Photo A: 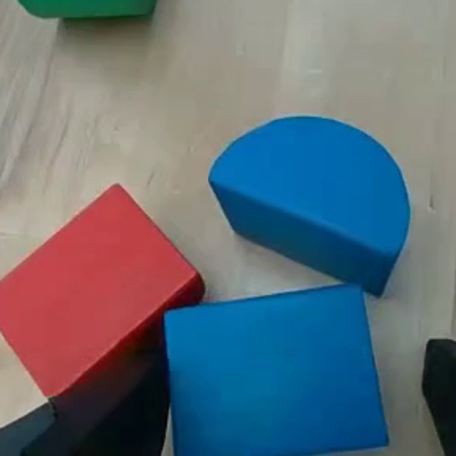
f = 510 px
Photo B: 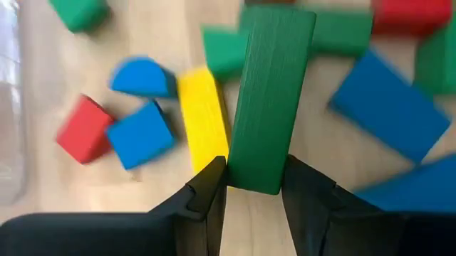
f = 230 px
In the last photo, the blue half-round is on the left.
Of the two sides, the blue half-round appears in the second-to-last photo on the right.
